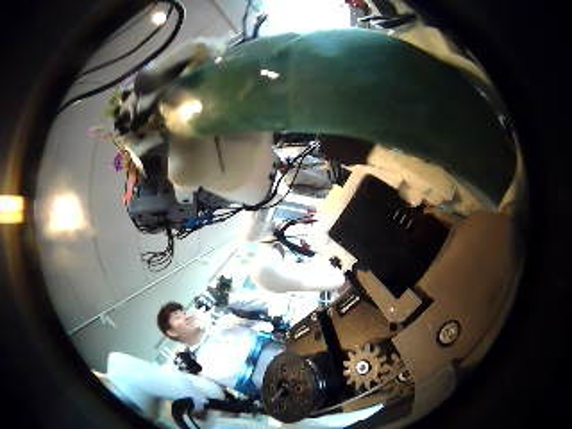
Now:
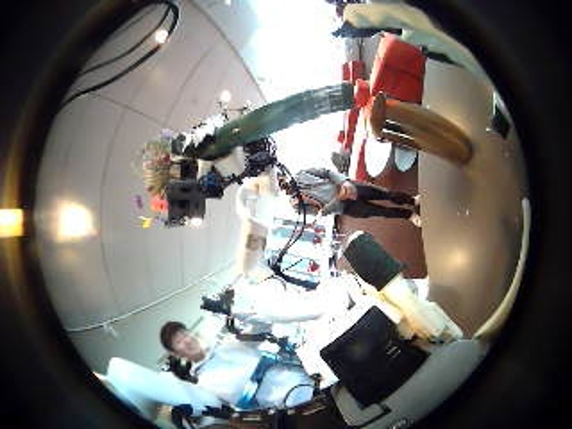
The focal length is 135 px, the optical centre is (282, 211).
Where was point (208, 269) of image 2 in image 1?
[203, 247]
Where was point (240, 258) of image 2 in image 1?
[238, 234]
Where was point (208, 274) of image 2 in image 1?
[203, 253]
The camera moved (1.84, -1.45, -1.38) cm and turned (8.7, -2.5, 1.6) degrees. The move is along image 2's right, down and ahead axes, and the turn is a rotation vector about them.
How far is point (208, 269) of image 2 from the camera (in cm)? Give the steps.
In image 1: (203, 247)
Lens distortion: too large to triangulate
Estimated depth ~ 222.4 cm
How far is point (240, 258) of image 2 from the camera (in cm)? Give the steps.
In image 1: (238, 234)
Lens distortion: small
Corrected for the turn = (238, 234) rotated by (-8.7, 2.5, -1.6) degrees = (244, 257)
Disparity in x = 244 - 240 = 4 px, too small to triangulate
Estimated depth ~ 39.6 cm
